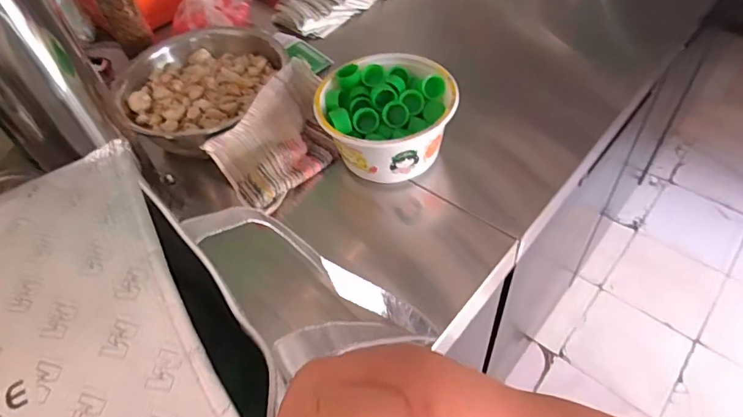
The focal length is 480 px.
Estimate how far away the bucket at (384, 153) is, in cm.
61.9
